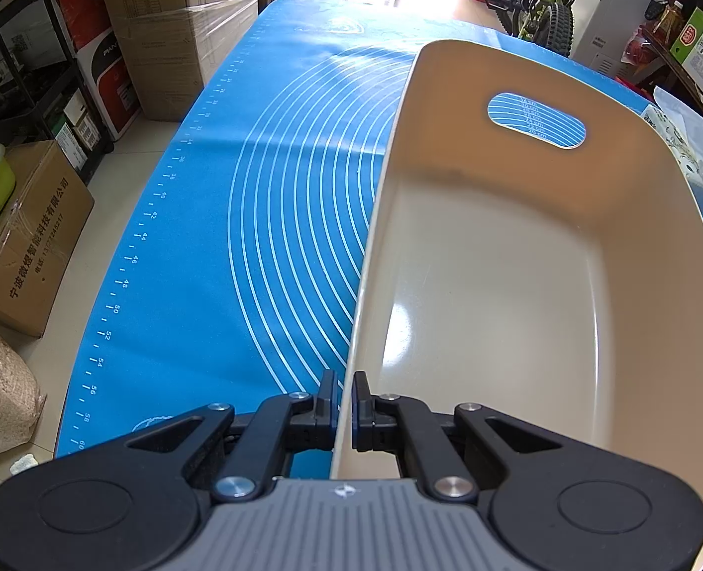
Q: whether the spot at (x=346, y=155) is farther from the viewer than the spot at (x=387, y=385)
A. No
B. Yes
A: B
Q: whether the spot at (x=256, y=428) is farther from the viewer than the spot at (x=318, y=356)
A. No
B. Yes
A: A
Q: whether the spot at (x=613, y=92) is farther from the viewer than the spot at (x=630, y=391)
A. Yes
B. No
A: A
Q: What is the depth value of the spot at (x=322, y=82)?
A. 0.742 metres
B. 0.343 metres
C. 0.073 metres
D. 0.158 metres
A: B
